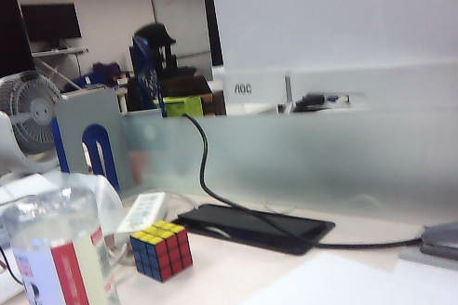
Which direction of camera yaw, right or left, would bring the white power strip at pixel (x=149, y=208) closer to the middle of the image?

Left

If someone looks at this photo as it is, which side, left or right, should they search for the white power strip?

Left

